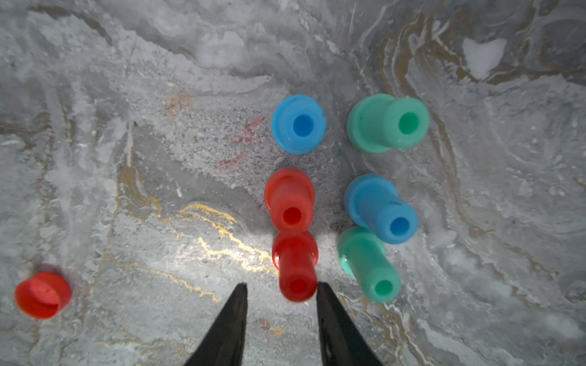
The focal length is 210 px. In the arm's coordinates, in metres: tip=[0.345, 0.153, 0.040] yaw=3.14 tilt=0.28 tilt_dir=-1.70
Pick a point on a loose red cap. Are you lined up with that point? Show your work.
Loose red cap: pixel (43, 295)
Going straight down, the gripper lands at: (285, 296)
Error right in the picture ~ -0.151 m
Error up in the picture ~ -0.025 m
Picture right, in the arm's axes = (cos(yaw), sin(yaw)) = (cos(3.14), sin(3.14)) = (-1.000, 0.002)
Picture up, in the arm's axes = (-sin(yaw), cos(yaw)) = (-0.002, -1.000)
Move = error right * picture right + error up * picture up = -0.151 * (-1.000, 0.002) + (-0.025) * (-0.002, -1.000) = (0.151, 0.025) m
Target = tip + move = (0.345, 0.153) + (0.151, 0.025) = (0.496, 0.178) m
Distance to move = sqrt(0.151**2 + 0.025**2) = 0.153 m
Lined up (within 0.02 m)? 0.153 >= 0.02, so no
